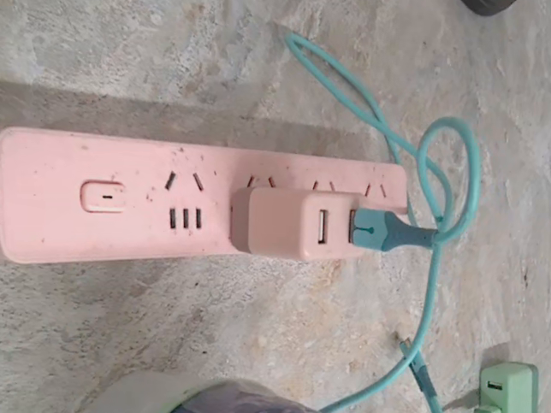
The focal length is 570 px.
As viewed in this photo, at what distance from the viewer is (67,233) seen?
0.201 metres

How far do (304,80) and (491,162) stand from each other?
8.02 inches

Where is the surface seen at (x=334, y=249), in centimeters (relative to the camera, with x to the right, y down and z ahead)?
(2.2, 1.7, 22.7)

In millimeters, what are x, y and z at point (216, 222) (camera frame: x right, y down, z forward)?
(-26, 8, 244)

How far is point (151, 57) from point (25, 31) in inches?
2.11

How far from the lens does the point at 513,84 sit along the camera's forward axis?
0.478 metres

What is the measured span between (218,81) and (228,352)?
0.123 meters

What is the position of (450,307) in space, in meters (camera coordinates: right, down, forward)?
(0.124, 0.070, 0.411)

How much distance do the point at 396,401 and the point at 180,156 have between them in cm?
22.5

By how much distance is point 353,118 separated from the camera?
0.348 metres

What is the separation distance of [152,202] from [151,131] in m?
0.044

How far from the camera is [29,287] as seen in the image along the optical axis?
21.7cm

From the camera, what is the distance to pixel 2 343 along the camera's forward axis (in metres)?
0.209

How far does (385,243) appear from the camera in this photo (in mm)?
218

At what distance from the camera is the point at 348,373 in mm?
337

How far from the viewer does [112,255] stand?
21.3 cm

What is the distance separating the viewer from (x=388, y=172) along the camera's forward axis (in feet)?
1.061
